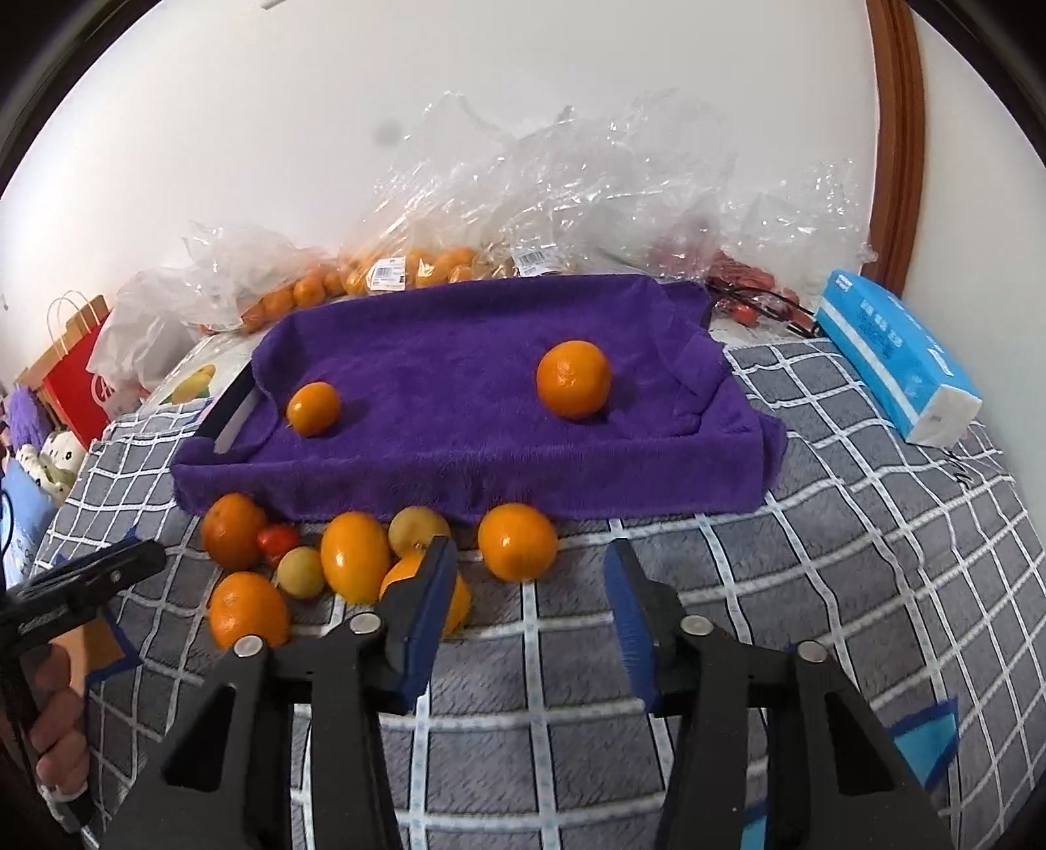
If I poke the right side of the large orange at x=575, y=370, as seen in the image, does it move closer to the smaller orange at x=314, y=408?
yes

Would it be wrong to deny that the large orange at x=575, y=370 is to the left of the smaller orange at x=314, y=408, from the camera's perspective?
no

